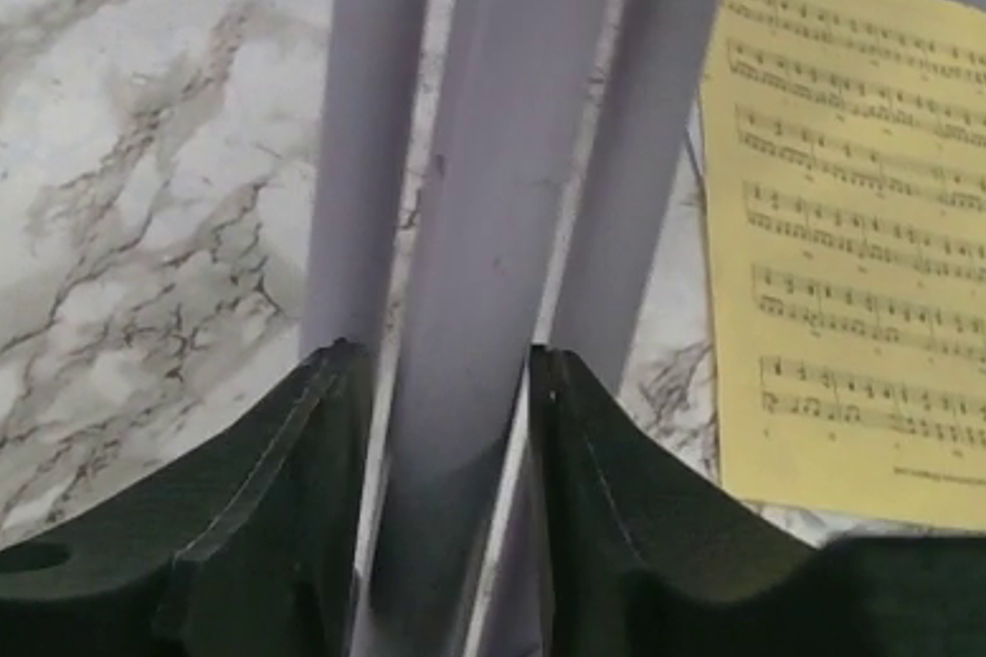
Q1. The yellow sheet-music page at (923,374) lands on which side, right or left, if the image is flipped top-to-bottom?
A1. right

Q2. Is 'go right' good advice for getting the gripper to the yellow sheet-music page at (923,374), judging by the camera view?
A2. yes

